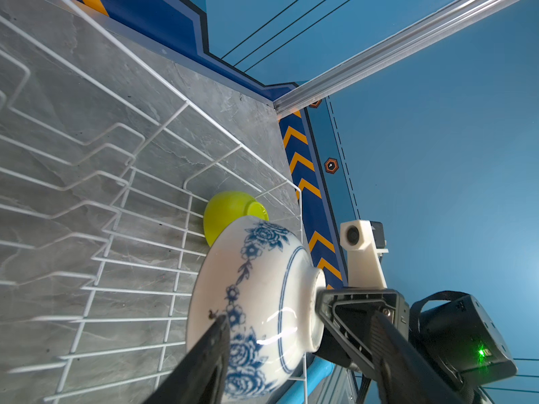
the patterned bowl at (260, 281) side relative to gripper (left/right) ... Left.
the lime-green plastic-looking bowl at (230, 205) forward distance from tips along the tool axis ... 0.24 m.
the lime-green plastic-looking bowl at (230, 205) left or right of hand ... Left.
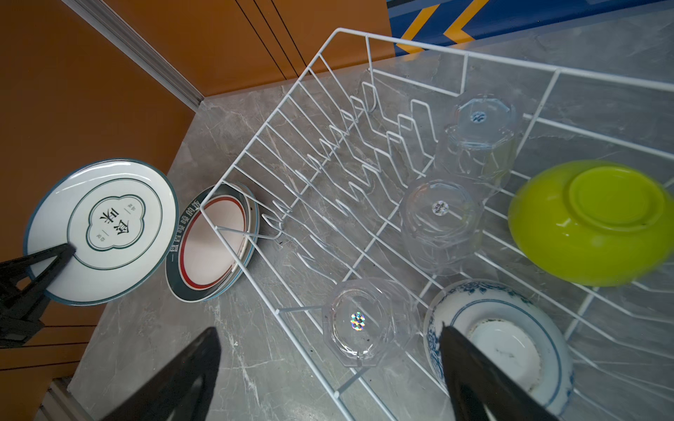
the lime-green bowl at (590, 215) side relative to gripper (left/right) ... Right.
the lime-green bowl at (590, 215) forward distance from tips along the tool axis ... 0.10 m.
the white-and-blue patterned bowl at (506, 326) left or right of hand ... Right.
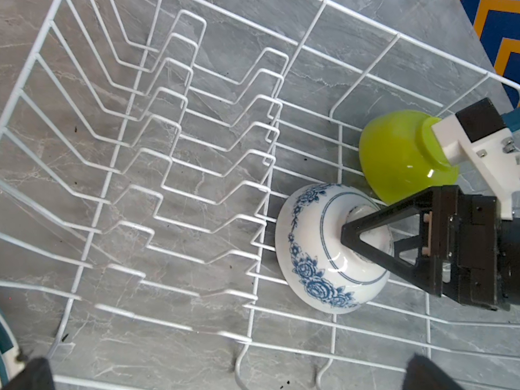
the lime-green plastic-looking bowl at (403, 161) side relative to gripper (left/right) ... Right.
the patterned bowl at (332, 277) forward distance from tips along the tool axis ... 0.17 m.
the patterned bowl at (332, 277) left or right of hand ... Right.
